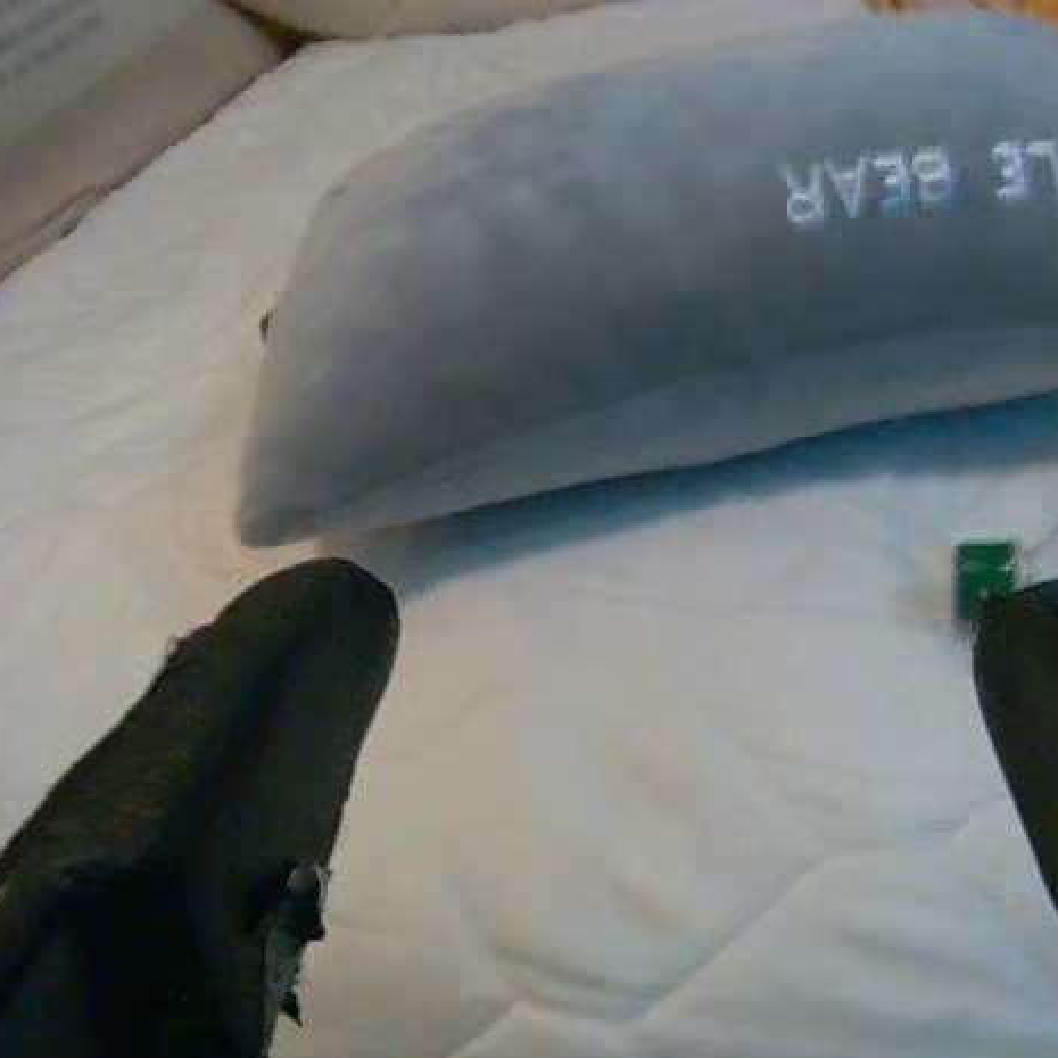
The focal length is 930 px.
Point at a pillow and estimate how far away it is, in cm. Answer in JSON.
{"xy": [790, 249], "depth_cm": 32.9}
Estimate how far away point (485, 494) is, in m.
0.38
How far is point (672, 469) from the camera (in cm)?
42.4
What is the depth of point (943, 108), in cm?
33.8
